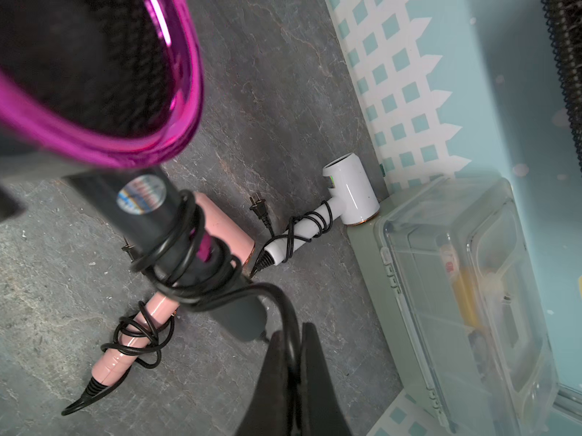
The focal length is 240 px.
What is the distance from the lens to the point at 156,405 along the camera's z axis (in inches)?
13.69

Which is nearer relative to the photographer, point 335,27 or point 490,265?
point 490,265

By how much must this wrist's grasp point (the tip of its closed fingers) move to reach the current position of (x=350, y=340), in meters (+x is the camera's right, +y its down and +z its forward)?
(0.123, 0.186, 0.415)

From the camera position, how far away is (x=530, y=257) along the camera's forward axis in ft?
1.436

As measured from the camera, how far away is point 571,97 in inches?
8.13

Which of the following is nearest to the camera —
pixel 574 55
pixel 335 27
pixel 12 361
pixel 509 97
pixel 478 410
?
pixel 574 55

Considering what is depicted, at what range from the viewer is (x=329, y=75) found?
1.624ft

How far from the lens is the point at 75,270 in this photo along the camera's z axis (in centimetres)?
30.6

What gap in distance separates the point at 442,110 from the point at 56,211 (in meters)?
0.618

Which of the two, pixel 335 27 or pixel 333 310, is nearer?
pixel 333 310

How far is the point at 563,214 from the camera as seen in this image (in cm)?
38.2

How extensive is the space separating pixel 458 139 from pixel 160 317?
21.91 inches

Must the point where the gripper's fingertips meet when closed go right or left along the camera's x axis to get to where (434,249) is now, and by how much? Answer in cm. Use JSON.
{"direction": "right", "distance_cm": 20.3}

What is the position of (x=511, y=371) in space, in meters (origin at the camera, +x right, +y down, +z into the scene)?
(0.344, 0.223, 0.391)

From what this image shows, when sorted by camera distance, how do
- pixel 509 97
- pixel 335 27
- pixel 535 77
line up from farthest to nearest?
pixel 335 27, pixel 509 97, pixel 535 77

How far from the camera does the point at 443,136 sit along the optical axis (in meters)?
0.468

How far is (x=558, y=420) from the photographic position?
18.33 inches

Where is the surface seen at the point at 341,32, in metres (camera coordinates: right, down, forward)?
(0.113, -0.386, 0.535)

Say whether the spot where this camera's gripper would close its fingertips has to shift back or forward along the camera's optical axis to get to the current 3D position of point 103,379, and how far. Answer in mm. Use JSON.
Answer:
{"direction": "forward", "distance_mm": 197}

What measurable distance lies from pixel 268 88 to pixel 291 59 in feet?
0.254

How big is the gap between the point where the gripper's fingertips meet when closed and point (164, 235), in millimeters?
77

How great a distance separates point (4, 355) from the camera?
0.907 ft

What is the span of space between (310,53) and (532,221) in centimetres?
48.4

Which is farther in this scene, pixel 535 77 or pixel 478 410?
pixel 478 410

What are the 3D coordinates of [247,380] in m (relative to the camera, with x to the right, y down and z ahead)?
(-0.072, 0.250, 0.409)

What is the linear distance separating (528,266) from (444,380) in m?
0.230
